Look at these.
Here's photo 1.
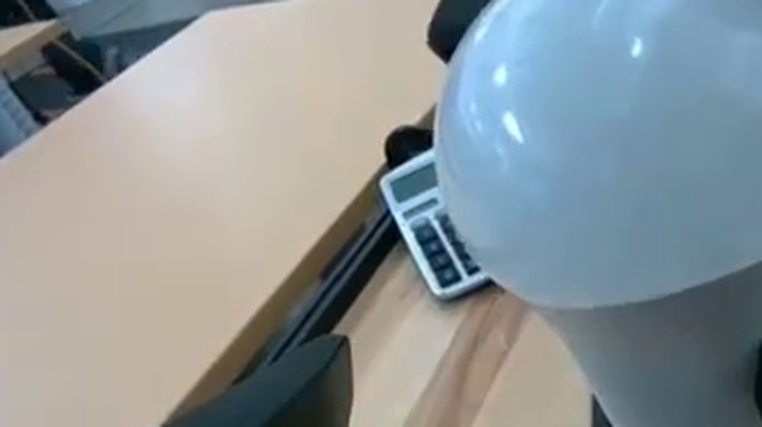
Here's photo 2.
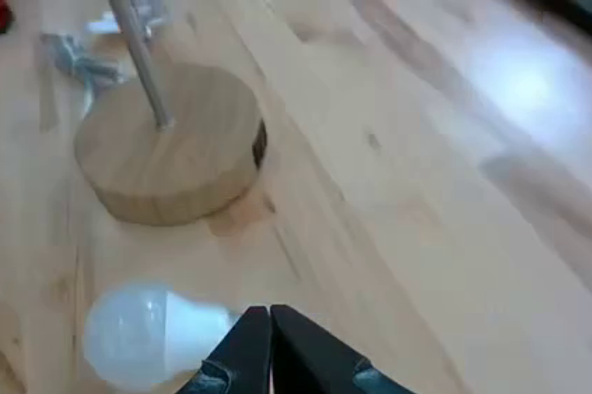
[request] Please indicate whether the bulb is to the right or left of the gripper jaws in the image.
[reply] Left
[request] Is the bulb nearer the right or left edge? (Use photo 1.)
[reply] Right
